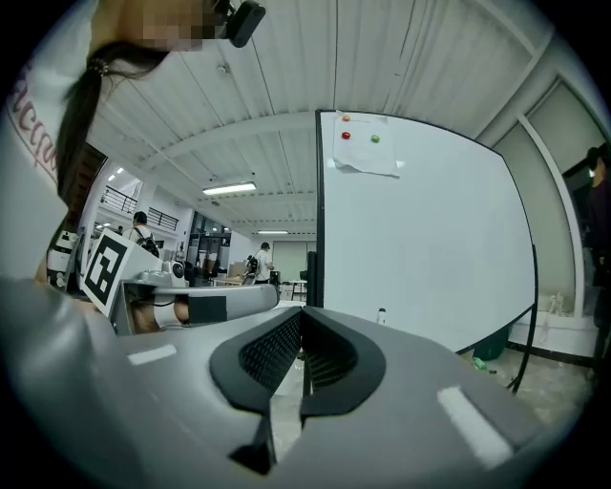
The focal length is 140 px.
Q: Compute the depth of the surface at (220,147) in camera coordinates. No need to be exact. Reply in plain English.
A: Close to 70 in.
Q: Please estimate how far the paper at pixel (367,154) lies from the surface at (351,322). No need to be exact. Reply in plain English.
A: About 18 in.
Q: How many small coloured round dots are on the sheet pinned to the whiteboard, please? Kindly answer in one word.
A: Three
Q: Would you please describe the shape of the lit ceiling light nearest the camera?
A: It is a long, narrow rectangle.
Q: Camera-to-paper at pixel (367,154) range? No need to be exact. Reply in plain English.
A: 15 in or so.
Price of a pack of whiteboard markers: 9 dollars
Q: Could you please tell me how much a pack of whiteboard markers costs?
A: A pack of whiteboard markers costs 9 dollars.
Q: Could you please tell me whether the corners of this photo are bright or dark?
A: The corners of the photo are dark.
